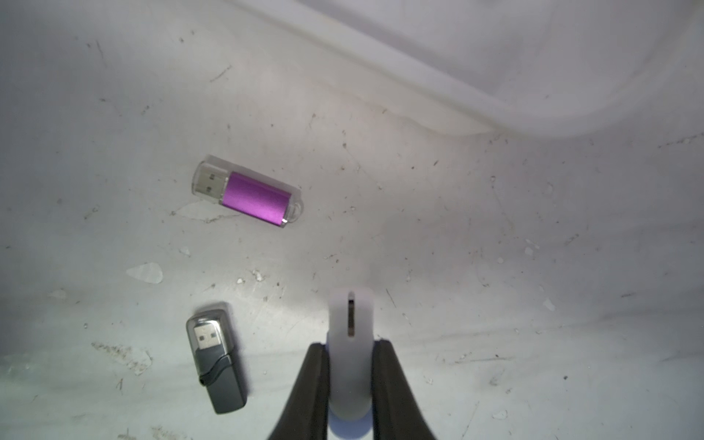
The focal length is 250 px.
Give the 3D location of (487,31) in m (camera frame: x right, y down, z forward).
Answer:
(0.074, -0.091, 0.130)

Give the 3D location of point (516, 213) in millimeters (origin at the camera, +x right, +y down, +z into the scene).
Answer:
(99, -1, 144)

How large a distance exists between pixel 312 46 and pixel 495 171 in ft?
0.384

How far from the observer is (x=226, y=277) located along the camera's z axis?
13.5 cm

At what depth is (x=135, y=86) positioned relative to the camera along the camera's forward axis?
0.120 m

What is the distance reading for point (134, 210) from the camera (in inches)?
4.98

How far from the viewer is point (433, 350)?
0.150m

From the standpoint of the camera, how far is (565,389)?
0.529 ft

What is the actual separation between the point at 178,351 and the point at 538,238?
0.710 feet

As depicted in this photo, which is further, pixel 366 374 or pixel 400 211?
pixel 400 211

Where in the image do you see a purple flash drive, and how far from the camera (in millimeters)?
(248, 192), 123 millimeters

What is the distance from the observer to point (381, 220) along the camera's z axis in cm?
13.8

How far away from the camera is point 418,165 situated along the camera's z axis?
136 millimetres

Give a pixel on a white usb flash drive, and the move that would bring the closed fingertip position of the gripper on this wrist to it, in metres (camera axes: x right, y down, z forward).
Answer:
(350,316), offset (0.000, -0.017, -0.008)

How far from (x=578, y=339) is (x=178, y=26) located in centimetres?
28.2

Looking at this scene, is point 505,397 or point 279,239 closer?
point 279,239

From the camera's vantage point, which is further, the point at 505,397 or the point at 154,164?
the point at 505,397

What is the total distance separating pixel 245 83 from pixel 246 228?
0.069 m

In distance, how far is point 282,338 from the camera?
5.56 inches
